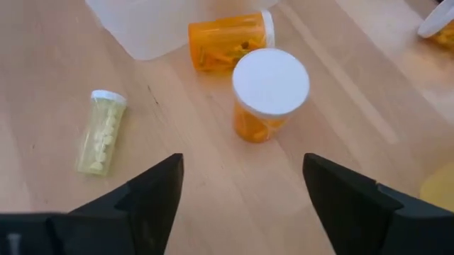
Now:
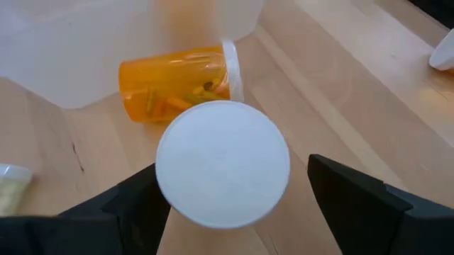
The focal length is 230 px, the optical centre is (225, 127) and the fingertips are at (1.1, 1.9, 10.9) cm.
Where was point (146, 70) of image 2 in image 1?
[207, 31]
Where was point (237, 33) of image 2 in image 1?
[266, 4]
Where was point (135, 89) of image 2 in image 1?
[200, 45]
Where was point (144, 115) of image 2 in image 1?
[198, 65]
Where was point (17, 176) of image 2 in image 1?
[120, 102]
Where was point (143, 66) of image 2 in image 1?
[205, 29]
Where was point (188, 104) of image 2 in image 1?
[229, 58]
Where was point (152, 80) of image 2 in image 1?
[211, 38]
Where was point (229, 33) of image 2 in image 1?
[260, 4]
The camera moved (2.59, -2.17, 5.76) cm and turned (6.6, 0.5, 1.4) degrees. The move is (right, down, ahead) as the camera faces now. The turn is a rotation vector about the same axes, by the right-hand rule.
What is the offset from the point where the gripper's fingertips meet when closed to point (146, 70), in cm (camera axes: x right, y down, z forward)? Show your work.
In image 1: (207, 31)
Lens distortion: small
Corrected for the turn = (207, 31) rotated by (-6.6, -0.5, -1.4) degrees = (204, 61)
Shift in x = 204 - 146 = 58 px
Pixels from centre = 204 - 225 = -21 px
Depth = (focal length * move right - pixels from centre * move ahead) / shift = (230 * 2.59 - (-21) * 5.76) / 58 = (595.7 - (-120.96)) / 58 = 716.66 / 58 = 12.4 cm
Right of the camera = (x - centre x) * depth / focal length = (146 - 225) * 12.4 / 230 = -4.3 cm
Down from the camera = (y - centre y) * depth / focal length = (70 - 127) * 12.4 / 230 = -3.1 cm
Offset = (right, down, depth) - fingertips = (-4.3, -3.1, 12.4) - (1.1, 1.9, 10.9) = (-5.4, -5.0, 1.5) cm
Is that point where the fingertips would close? no
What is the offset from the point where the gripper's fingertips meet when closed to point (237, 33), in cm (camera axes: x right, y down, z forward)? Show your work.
In image 1: (266, 4)
Lens distortion: small
Corrected for the turn = (266, 4) rotated by (-6.6, -0.5, -1.4) degrees = (259, 36)
Shift in x = 259 - 237 = 22 px
Pixels from centre = 259 - 225 = 34 px
Depth = (focal length * move right - pixels from centre * move ahead) / shift = (230 * 2.59 - 34 * 5.76) / 22 = (595.7 - 195.84) / 22 = 399.86 / 22 = 18.2 cm
Right of the camera = (x - centre x) * depth / focal length = (237 - 225) * 18.2 / 230 = 0.9 cm
Down from the camera = (y - centre y) * depth / focal length = (33 - 127) * 18.2 / 230 = -7.4 cm
Offset = (right, down, depth) - fingertips = (0.9, -7.4, 18.2) - (1.1, 1.9, 10.9) = (-0.2, -9.3, 7.3) cm
Is that point where the fingertips would close? no
